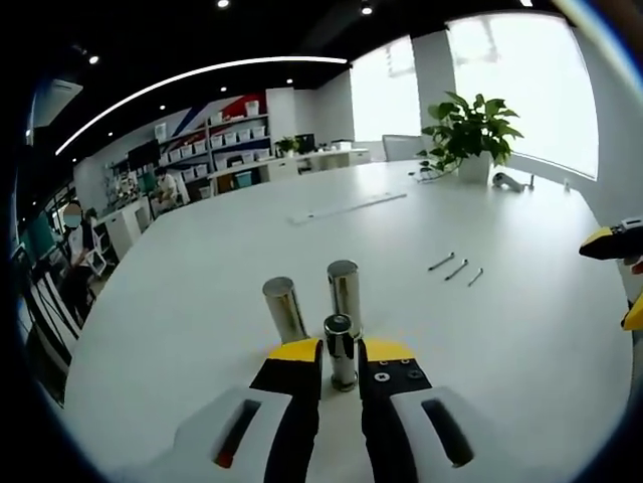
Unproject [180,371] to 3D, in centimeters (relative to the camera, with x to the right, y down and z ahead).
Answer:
(-12.9, 10.4, 12.0)

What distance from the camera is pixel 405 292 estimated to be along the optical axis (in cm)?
20.0

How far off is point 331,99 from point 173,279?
19.246 ft

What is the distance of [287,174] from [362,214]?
261.8 centimetres

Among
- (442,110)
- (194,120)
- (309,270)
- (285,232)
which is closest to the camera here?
(309,270)

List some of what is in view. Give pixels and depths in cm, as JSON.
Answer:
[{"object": "metal pin", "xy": [341, 342], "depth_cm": 10.0}]

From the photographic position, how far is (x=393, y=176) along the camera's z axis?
0.762 metres

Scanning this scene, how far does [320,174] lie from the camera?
940 millimetres

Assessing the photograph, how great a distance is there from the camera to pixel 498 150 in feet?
1.741

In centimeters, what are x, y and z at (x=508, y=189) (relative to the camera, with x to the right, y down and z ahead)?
(66.8, -22.0, 59.6)

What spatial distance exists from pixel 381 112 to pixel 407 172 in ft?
11.327

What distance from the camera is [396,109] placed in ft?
10.087

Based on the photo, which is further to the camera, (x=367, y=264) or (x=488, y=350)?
(x=367, y=264)

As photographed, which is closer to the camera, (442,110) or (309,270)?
(309,270)

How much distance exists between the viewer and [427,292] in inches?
7.66

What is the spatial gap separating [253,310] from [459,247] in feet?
0.899

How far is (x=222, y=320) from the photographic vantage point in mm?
178

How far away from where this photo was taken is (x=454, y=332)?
0.146m
